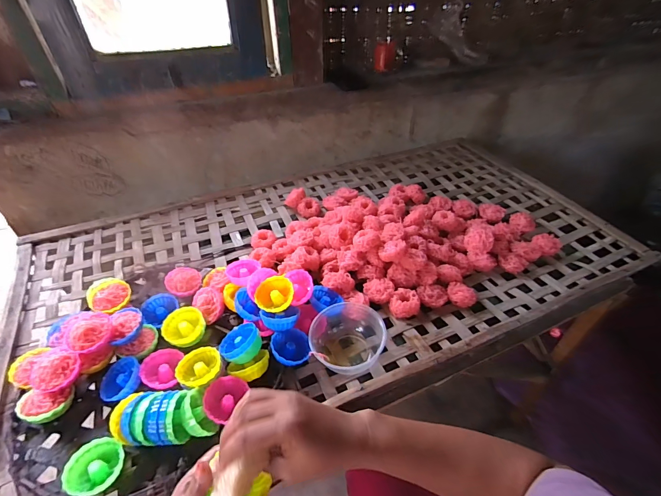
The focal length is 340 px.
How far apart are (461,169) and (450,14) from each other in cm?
49.5

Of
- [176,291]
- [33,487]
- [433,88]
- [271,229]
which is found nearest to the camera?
[33,487]

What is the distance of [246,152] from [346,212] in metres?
0.430

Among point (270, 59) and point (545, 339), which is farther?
point (545, 339)

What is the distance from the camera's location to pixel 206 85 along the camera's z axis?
0.877m

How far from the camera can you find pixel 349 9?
97.4 cm

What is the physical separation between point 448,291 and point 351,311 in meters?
0.184

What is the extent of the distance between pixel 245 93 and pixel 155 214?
400 mm

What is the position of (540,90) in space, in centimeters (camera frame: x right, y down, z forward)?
(69.9, -52.3, 114.6)

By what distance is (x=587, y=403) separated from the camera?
3.583 ft

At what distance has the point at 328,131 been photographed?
103.4 cm

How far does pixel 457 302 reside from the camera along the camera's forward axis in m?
0.604

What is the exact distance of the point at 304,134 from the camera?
100.7 cm

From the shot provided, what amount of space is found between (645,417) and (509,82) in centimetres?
114.1

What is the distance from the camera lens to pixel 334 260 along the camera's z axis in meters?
0.661

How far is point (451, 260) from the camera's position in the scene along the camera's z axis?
67.5 cm

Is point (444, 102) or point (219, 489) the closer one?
point (219, 489)

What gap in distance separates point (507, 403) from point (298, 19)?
4.235ft

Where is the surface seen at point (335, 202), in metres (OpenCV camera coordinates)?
(0.012, -0.106, 0.811)

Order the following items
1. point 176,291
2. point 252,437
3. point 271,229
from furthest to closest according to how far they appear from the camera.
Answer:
point 271,229
point 176,291
point 252,437

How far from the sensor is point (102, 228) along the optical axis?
2.510 ft

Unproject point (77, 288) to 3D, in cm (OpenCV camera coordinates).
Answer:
(-47.4, 7.5, 64.7)

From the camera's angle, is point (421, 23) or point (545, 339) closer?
point (421, 23)
